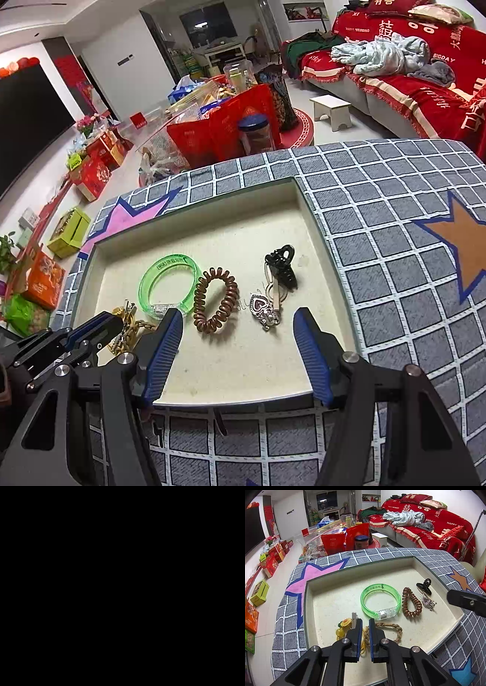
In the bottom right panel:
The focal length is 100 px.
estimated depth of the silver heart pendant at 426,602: 0.180m
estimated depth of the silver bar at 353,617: 0.156m
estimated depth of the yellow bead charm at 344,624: 0.146m
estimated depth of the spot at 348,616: 0.170m
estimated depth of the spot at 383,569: 0.243m
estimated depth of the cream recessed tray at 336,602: 0.192m
